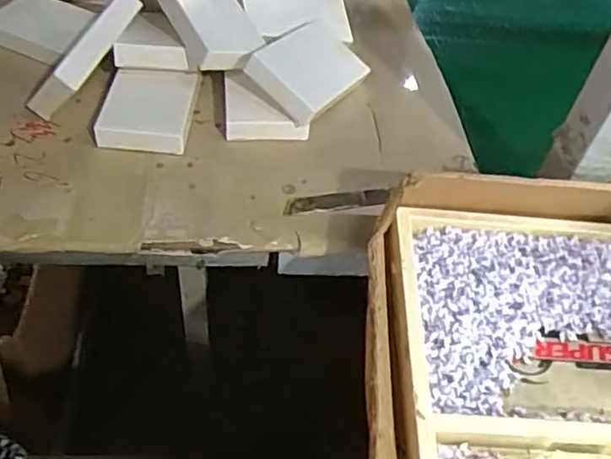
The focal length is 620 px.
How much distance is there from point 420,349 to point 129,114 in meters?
0.304

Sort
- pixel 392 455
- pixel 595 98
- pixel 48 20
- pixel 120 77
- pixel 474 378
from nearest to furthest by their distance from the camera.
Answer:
pixel 392 455 < pixel 474 378 < pixel 595 98 < pixel 120 77 < pixel 48 20

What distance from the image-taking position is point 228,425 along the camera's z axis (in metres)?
1.100

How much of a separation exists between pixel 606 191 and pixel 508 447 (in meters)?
0.205

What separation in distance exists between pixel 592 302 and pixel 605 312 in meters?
0.011

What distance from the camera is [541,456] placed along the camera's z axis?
366 millimetres

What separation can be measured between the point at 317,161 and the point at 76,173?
19.6cm

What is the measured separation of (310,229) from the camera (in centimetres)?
47.9

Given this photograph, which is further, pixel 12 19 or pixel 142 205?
pixel 12 19

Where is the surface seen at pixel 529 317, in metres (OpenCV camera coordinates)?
(0.149, 0.059, 0.416)

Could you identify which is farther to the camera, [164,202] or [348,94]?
[348,94]

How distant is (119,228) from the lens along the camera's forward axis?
18.13 inches

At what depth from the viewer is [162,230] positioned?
0.463 meters

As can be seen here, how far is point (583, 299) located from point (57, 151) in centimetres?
42.0

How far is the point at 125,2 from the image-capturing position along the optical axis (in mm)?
526

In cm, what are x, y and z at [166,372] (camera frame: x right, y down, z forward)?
(-25.0, 25.8, 112.4)

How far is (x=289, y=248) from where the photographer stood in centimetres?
46.8

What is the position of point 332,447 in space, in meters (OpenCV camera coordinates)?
(0.047, 0.371, 1.061)

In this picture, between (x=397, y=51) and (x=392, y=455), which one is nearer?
(x=392, y=455)

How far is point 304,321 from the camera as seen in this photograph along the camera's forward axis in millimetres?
1256

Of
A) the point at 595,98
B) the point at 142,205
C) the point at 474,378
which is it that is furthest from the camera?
the point at 142,205

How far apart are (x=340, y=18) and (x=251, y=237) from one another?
27.9 centimetres

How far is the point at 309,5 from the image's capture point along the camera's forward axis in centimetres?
61.9
